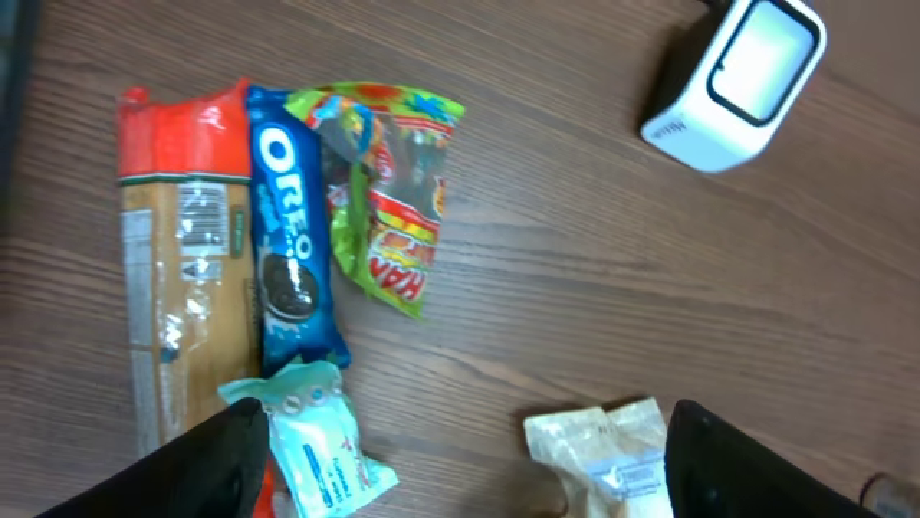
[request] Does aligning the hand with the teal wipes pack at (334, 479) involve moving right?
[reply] no
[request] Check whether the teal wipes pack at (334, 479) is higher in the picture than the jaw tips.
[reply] no
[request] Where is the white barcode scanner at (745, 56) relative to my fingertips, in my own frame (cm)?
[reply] 22.1 cm right / 5.5 cm up / 32.4 cm forward
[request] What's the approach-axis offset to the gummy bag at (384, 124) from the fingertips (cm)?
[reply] roughly 22.9 cm
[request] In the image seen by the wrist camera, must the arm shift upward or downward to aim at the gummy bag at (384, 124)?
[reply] up
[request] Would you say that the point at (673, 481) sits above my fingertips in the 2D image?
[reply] no
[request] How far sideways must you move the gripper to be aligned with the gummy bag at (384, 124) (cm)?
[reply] 4.8 cm left
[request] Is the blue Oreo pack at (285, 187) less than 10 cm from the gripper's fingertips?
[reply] no
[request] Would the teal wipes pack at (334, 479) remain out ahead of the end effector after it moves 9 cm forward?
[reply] yes
